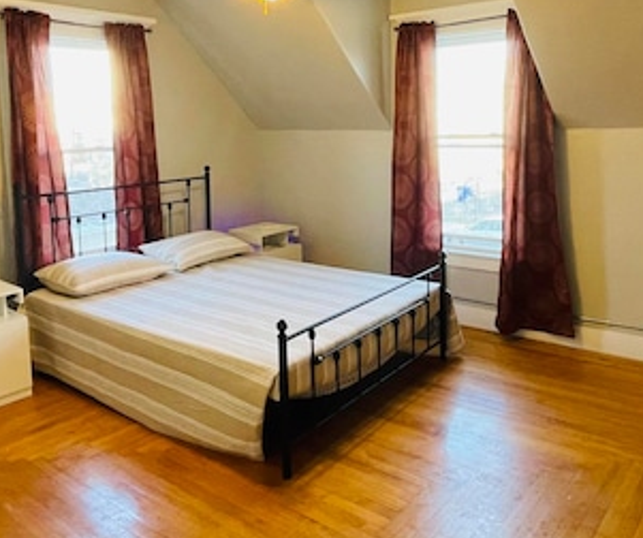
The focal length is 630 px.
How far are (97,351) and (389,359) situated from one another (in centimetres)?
162

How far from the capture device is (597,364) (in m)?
4.09

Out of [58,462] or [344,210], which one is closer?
[58,462]

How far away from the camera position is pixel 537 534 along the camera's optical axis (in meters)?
2.51

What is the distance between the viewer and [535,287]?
4303 mm

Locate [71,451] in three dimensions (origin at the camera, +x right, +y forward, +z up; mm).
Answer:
(-1205, 3004, -859)

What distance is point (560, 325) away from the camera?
4.28 metres

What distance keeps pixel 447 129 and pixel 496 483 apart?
2638 mm

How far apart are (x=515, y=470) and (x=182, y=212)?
3190 millimetres

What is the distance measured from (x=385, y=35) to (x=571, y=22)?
1.59 meters

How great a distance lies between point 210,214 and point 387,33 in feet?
6.75

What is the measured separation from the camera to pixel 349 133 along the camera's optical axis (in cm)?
509

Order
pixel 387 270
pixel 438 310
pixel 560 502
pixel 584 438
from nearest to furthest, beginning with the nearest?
pixel 560 502, pixel 584 438, pixel 438 310, pixel 387 270

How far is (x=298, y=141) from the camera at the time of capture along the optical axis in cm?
542

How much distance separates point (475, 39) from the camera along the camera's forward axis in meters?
4.31

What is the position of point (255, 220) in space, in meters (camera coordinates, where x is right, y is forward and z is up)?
(-0.63, 5.75, 0.47)

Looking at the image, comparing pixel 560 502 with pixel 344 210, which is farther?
pixel 344 210

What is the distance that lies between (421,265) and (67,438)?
2753mm

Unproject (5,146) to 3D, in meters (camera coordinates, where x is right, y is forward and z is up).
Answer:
(-2.05, 3.81, 0.80)

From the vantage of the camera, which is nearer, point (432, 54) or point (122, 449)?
point (122, 449)

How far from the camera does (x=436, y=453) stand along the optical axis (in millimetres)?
3043

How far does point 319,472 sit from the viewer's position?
288 cm

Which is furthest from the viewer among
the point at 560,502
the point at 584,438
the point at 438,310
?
the point at 438,310
